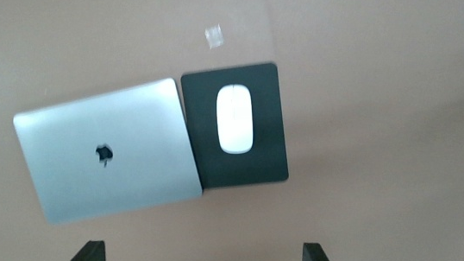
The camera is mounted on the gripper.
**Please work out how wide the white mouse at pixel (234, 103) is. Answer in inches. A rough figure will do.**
2 in.

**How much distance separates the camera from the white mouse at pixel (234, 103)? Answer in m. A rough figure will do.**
0.56 m.

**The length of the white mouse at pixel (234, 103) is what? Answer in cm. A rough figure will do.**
12 cm.

